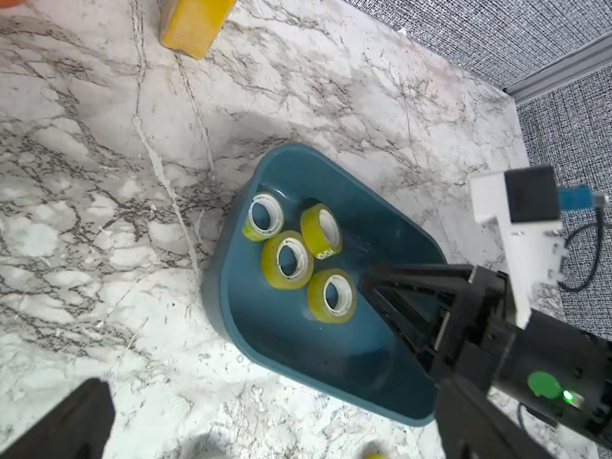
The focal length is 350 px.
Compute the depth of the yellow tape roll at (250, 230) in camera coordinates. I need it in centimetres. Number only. 28.9
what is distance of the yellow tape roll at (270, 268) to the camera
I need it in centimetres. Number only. 29.4
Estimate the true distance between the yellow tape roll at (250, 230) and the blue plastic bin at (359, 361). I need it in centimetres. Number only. 16.8
